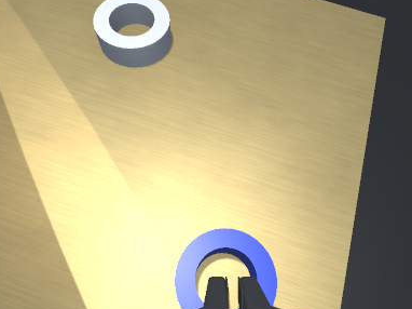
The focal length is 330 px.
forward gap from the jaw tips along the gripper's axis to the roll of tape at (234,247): 0.7 in
